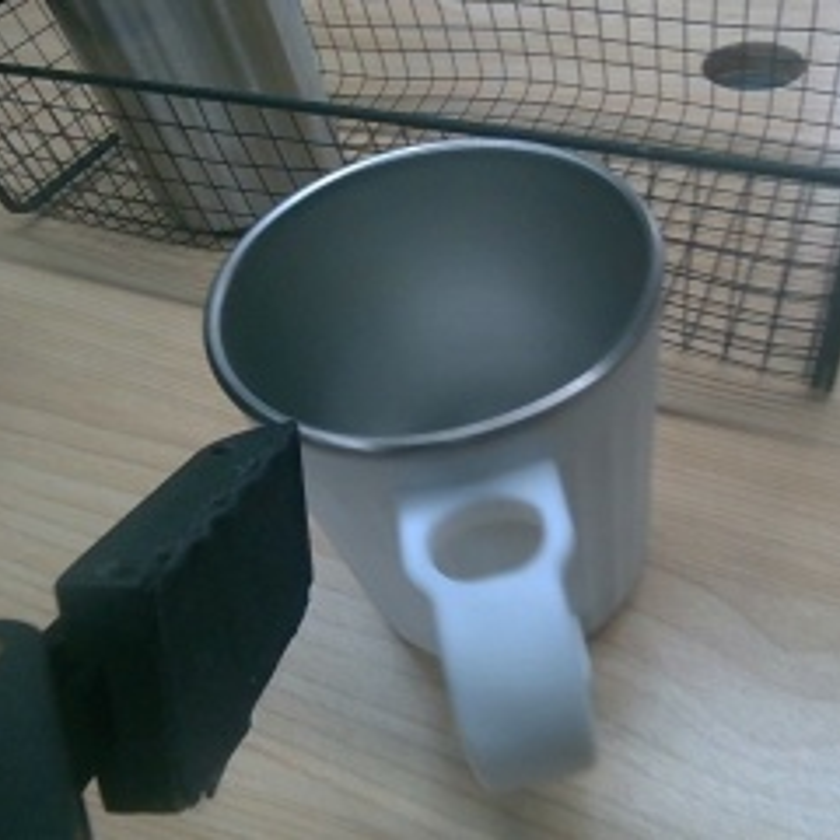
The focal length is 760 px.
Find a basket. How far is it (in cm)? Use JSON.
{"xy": [740, 99], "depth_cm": 35.7}
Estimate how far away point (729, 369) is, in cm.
25.2
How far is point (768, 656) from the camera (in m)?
0.192
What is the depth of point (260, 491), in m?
0.082
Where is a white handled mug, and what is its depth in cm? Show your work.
Position in the image: (435, 302)
Edges: (350, 169), (628, 593)
Size in pixels = sqrt((628 - 350)**2 + (593 - 169)**2) = 507 px
Physical size ~ 12.1 cm
Distance = focal length * physical size / size in pixels = 760 * 12.1 / 507 = 18.1 cm
